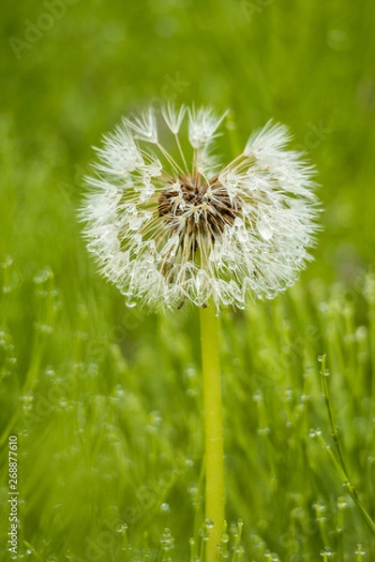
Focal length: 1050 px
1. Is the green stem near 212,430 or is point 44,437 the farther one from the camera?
point 44,437
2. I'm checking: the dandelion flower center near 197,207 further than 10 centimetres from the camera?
Yes.
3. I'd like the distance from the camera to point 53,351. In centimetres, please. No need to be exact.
26
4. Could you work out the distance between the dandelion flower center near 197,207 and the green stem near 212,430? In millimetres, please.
41
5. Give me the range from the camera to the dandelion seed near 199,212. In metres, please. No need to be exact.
0.20
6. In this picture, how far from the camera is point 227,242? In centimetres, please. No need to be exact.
20
